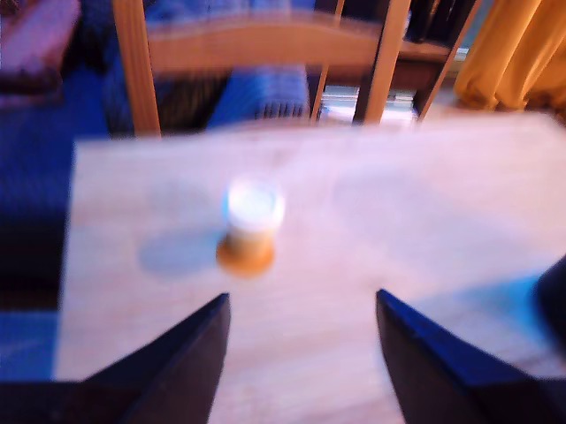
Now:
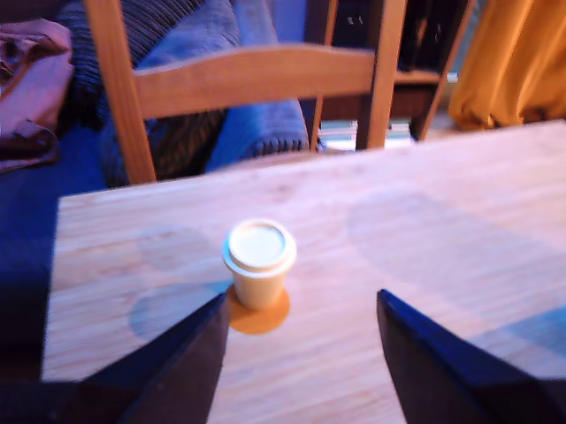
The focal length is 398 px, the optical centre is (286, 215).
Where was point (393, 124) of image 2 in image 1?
[398, 95]
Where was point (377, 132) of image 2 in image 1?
[375, 107]
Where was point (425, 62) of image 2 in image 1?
[436, 34]
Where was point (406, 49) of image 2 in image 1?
[418, 20]
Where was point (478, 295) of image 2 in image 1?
[438, 265]
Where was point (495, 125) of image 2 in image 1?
[497, 108]
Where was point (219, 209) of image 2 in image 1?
[220, 168]
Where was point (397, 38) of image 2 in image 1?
[405, 15]
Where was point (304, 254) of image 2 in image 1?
[292, 215]
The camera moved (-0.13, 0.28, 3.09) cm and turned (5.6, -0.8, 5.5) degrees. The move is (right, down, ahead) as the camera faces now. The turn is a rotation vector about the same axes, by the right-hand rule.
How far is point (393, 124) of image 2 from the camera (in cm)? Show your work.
Same point in image 1: (398, 95)
Lens distortion: small
With the camera's turn undone = (398, 95) rotated by (-5.6, 0.8, -5.5) degrees = (391, 126)
Shift in x = 391 − 393 = -2 px, too small to triangulate
Depth ≈ 132.9 cm
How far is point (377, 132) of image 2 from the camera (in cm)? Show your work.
Same point in image 1: (375, 107)
Lens distortion: small
With the camera's turn undone = (375, 107) rotated by (-5.6, 0.8, -5.5) degrees = (370, 139)
Shift in x = 370 − 377 = -7 px, too small to triangulate
Depth ≈ 52.3 cm
